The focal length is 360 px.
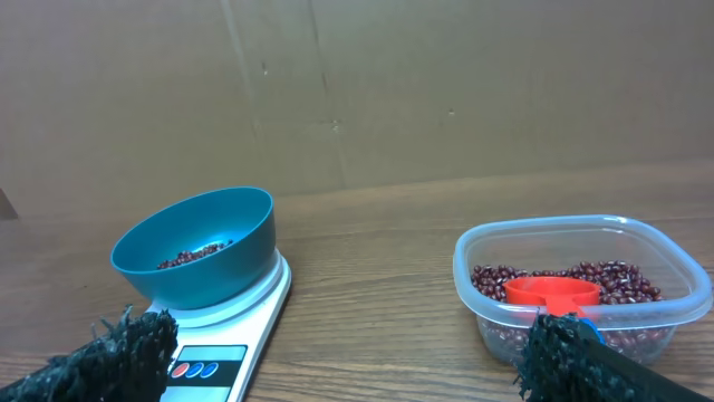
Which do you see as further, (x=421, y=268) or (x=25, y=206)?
(x=25, y=206)

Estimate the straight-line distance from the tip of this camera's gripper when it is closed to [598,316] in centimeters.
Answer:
20.4

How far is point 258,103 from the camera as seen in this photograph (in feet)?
2.04

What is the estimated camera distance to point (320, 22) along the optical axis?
55.2 centimetres

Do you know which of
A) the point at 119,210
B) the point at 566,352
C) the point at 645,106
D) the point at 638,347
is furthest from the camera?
the point at 119,210

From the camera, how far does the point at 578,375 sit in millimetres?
75

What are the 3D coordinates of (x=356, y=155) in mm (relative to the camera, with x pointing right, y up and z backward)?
(4, 76, -633)

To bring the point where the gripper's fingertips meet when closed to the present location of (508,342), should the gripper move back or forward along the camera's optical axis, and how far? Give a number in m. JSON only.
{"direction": "forward", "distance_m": 0.167}

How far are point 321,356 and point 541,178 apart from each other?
0.43 metres

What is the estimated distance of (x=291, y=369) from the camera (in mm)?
319

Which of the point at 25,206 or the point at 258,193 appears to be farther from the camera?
the point at 25,206

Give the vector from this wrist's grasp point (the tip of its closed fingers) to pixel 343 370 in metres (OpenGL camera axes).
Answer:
(-0.009, -0.111, -0.213)

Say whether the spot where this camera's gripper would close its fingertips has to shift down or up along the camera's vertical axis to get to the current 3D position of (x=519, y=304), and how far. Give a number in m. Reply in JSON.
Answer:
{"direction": "down", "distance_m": 0.036}

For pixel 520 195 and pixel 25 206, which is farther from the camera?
pixel 25 206

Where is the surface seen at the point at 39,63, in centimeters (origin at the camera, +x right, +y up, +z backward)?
(-57.8, 25.1, -66.0)

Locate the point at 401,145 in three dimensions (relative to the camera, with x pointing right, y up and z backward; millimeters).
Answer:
(79, 91, -611)

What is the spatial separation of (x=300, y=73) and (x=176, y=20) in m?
0.22

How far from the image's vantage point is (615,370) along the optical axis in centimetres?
6.6

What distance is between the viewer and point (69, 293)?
1.666ft

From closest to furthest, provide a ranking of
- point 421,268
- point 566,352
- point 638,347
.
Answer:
1. point 566,352
2. point 638,347
3. point 421,268

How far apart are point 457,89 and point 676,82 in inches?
11.61

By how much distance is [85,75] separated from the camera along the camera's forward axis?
2.152 feet

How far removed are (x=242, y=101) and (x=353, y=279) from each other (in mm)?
387

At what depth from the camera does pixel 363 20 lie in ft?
1.77

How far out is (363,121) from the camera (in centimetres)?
60.5

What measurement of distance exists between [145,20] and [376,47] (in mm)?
388

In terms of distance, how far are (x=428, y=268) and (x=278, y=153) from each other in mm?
369
